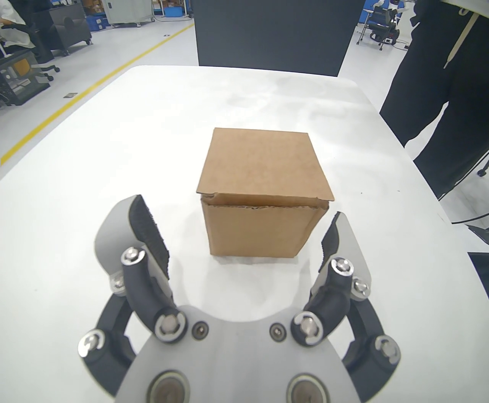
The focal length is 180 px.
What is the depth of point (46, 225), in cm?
19.3
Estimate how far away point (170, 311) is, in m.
0.063
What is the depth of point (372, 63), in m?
2.924
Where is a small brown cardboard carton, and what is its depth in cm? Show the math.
Pixel: (263, 194)
Edge pixels: (196, 191), (334, 197)
Span in the image = sqrt((334 - 196)^2 + (197 - 191)^2) = 138 px
Physical span ≈ 8.0 cm
Depth = focal length * physical span / span in the image = 180 * 8.0 / 138 = 10.4 cm
